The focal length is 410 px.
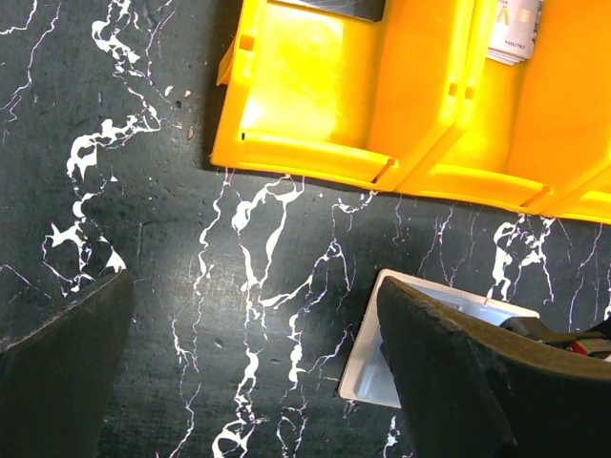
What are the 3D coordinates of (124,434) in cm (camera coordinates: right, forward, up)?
(-12.4, 26.8, -14.2)

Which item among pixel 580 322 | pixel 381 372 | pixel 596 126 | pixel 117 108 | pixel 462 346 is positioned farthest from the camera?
pixel 580 322

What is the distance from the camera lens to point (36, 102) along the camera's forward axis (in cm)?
22.5

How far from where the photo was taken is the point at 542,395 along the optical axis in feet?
0.218

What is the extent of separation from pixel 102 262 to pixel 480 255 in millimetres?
286

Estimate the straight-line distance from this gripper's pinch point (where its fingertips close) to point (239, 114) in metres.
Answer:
0.098

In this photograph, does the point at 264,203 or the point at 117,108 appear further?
the point at 264,203

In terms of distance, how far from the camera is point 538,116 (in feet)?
1.030

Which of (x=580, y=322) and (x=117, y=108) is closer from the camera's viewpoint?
(x=117, y=108)

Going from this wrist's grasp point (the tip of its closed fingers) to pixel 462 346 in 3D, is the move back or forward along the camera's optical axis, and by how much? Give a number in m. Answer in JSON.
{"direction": "back", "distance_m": 0.057}

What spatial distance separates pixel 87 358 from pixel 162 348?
176 mm

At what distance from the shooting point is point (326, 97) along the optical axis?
282mm

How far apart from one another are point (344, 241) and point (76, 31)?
8.60 inches

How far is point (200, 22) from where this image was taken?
0.251 meters

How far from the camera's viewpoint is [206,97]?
0.847ft

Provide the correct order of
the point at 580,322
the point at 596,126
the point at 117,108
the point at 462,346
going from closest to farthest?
the point at 462,346 < the point at 117,108 < the point at 596,126 < the point at 580,322

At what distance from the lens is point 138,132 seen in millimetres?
247

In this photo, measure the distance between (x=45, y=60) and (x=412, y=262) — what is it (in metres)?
0.283

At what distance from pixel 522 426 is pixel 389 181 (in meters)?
0.206

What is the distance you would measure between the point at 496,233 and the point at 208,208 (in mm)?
233

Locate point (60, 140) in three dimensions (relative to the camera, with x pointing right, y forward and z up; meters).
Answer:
(-0.147, 0.232, 0.053)

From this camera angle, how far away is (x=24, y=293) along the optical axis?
9.27 inches

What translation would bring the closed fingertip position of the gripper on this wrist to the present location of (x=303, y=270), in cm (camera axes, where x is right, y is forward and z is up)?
(1.7, 14.9, -1.1)

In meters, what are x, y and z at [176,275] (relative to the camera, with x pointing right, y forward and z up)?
(-0.086, 0.266, -0.031)

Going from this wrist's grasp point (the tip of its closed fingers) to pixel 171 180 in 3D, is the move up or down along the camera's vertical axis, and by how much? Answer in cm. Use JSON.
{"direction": "up", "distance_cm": 5.0}

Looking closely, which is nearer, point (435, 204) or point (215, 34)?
point (215, 34)

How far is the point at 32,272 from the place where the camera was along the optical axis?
0.236 metres
